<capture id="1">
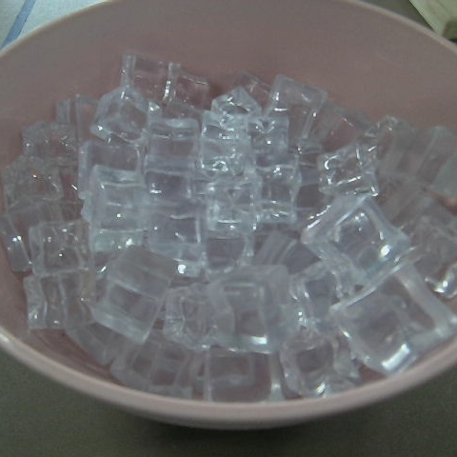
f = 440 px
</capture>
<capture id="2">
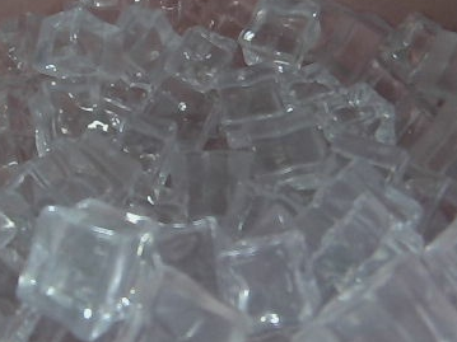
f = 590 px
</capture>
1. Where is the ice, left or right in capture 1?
left
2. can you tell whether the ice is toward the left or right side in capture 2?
left
